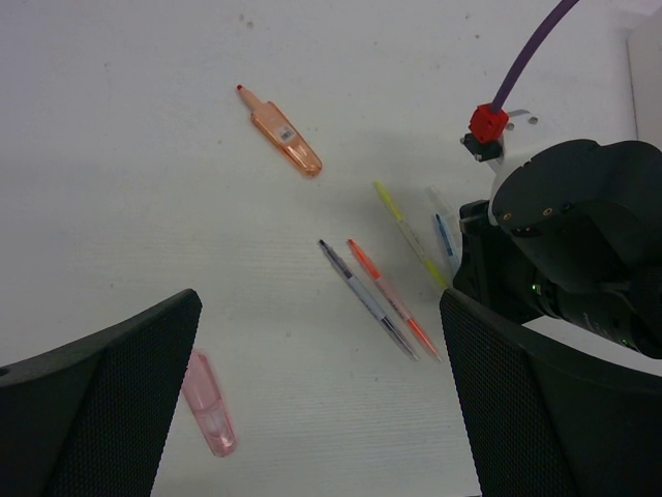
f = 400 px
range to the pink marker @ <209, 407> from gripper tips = 23.0 centimeters
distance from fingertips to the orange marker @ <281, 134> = 27.0 centimeters
